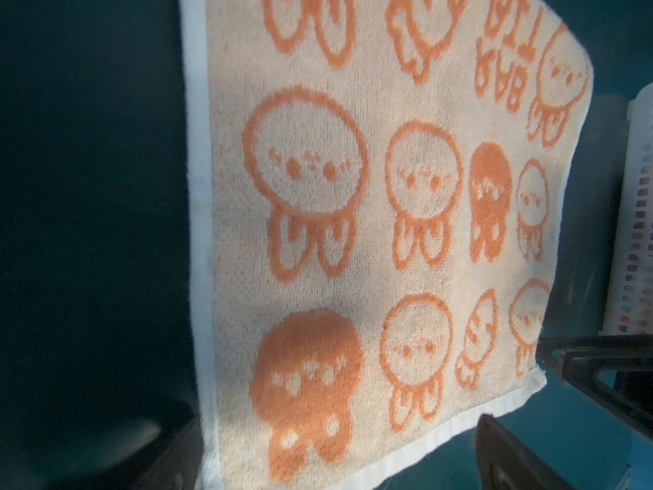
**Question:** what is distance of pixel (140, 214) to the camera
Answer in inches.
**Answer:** 3.3 in

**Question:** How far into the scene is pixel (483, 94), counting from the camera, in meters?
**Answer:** 0.144 m

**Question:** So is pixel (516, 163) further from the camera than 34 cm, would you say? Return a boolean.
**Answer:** false

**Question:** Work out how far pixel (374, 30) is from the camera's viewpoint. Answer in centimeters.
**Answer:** 10.8 cm

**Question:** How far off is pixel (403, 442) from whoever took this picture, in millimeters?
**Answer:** 137 mm

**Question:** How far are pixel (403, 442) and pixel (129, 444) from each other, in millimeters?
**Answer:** 119 mm

